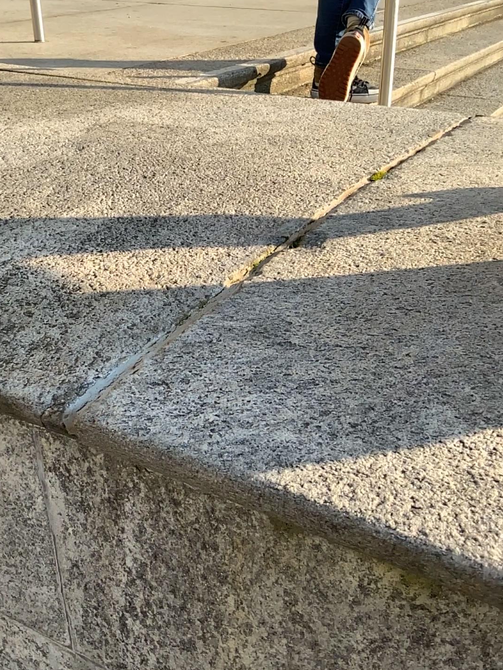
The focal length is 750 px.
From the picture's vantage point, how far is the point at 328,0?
8.39 ft

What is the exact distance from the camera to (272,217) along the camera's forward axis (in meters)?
1.09

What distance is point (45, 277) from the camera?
929 mm

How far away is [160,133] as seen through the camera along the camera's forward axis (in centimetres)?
154

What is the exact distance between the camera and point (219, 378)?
72 centimetres

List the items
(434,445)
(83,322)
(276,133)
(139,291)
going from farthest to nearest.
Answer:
(276,133) > (139,291) > (83,322) > (434,445)

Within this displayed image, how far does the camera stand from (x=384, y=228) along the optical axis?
1.05 meters

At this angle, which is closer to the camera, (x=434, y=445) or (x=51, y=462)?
(x=434, y=445)

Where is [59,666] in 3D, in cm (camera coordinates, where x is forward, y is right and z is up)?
(117, -30, -52)

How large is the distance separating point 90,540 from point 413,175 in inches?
31.1

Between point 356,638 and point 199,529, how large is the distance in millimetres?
208

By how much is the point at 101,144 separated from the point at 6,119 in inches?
13.1

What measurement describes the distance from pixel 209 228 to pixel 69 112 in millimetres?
831

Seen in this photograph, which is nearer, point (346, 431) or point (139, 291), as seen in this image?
point (346, 431)

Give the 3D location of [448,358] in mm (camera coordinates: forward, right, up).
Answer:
(749, 197, -23)

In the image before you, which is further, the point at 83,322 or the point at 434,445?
the point at 83,322

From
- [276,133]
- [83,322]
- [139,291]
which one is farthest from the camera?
[276,133]

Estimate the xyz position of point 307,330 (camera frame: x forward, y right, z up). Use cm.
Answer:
(81, 6, 1)

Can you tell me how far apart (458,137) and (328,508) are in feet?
3.82

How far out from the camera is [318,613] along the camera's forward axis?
81 centimetres

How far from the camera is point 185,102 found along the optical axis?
6.18 ft

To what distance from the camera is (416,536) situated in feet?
1.78

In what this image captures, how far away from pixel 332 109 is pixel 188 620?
128 cm
